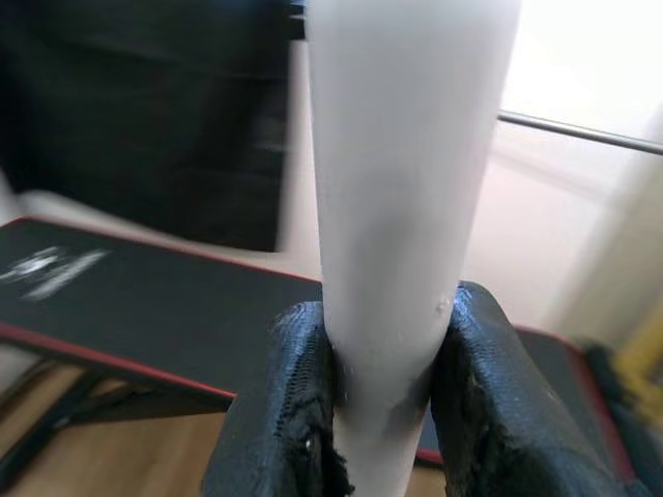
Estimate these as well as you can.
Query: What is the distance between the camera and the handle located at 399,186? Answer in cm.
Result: 5.5
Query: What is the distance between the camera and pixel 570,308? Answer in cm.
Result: 90.1
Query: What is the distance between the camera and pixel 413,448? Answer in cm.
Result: 9.4
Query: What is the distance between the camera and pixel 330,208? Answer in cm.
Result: 6.0
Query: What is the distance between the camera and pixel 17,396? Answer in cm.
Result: 85.2
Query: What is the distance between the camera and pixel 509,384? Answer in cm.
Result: 6.0
